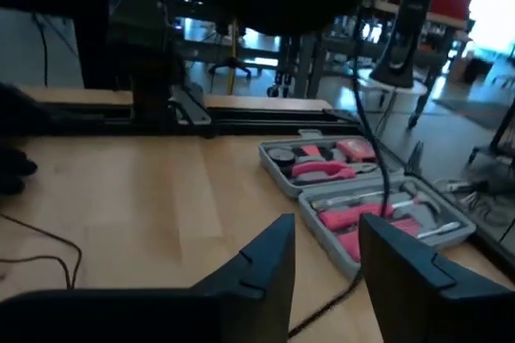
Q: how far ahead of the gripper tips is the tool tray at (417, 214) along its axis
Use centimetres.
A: Close to 25.7cm.
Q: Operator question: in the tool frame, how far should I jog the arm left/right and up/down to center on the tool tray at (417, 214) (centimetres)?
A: Go 14.0cm right and 13.3cm down.
